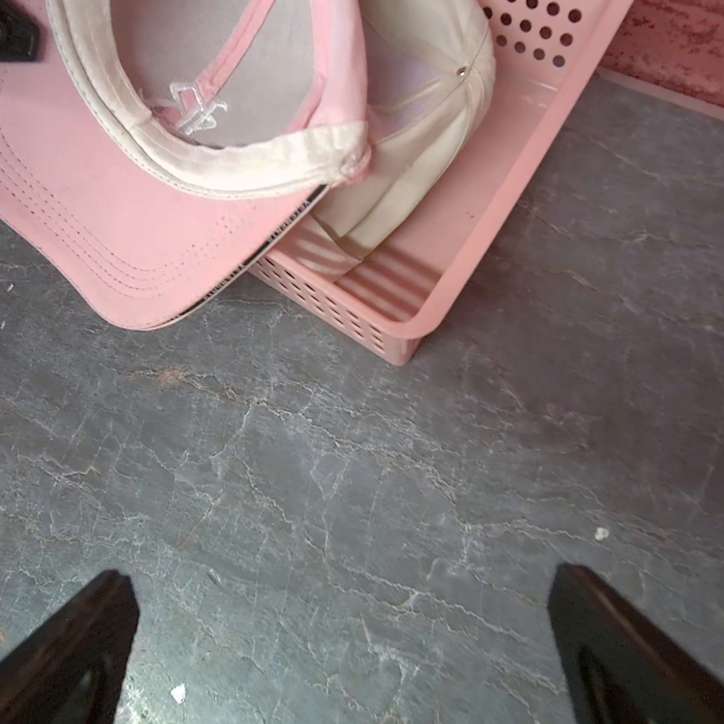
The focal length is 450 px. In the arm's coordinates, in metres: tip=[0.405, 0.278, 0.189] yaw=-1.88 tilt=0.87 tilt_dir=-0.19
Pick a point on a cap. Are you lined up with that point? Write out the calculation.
Cap: at (153, 149)
Spot straight below the gripper: (382, 564)
Error right in the picture ≈ -0.103 m
Error up in the picture ≈ 0.181 m
Picture right, in the arm's axes = (cos(yaw), sin(yaw)) = (cos(-1.88), sin(-1.88)) = (-0.304, -0.953)
Picture up, in the arm's axes = (-sin(yaw), cos(yaw)) = (0.953, -0.304)
Move = error right * picture right + error up * picture up = -0.103 * (-0.304, -0.953) + 0.181 * (0.953, -0.304) = (0.204, 0.043) m
New position = tip + move = (0.405, 0.278) + (0.204, 0.043) = (0.609, 0.321) m
Length of the move = sqrt(0.204^2 + 0.043^2) = 0.208 m
Lined up (within 0.02 m)? 0.208 >= 0.02, so no
